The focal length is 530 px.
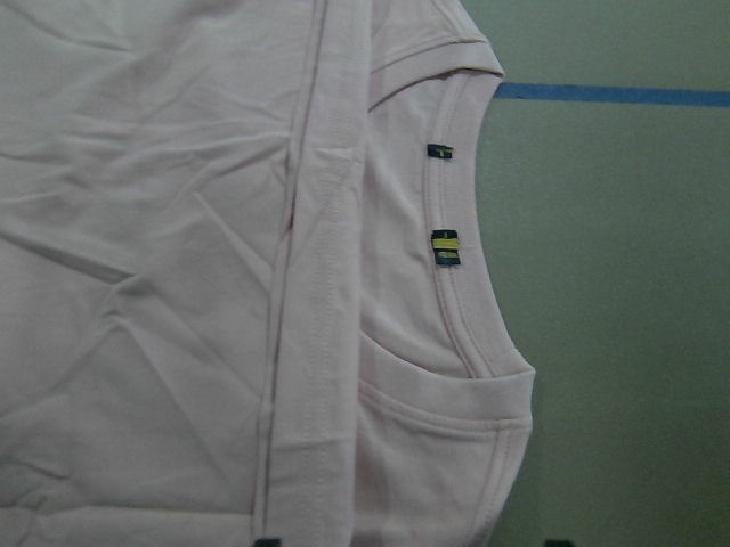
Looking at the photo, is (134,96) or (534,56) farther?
(534,56)

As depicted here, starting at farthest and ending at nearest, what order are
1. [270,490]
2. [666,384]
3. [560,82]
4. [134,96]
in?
[560,82], [134,96], [666,384], [270,490]

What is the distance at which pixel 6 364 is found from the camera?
205mm

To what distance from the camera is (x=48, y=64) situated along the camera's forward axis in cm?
25.9

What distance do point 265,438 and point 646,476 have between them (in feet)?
0.501

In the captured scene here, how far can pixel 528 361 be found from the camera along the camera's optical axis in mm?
225

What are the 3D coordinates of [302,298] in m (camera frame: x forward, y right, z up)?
(0.226, -0.027, -0.011)

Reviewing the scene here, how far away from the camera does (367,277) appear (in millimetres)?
232

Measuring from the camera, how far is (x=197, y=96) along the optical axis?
0.852 ft

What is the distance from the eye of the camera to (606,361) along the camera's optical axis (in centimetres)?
22.8

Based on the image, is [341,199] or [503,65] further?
[503,65]

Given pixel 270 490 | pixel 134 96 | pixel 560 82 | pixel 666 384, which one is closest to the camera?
pixel 270 490

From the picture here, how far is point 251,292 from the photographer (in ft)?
0.742

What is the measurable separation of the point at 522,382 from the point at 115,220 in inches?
7.43

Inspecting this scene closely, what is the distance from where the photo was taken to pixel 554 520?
203 millimetres

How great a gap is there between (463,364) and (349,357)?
1.89 inches

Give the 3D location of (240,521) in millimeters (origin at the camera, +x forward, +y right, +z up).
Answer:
(194, -46, -92)

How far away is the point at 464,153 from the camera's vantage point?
260 mm

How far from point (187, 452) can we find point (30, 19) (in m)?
0.234

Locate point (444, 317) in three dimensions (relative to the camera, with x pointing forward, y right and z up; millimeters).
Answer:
(227, 34, -20)

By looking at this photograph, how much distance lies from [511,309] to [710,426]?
9.4 cm

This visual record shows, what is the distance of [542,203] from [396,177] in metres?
0.072
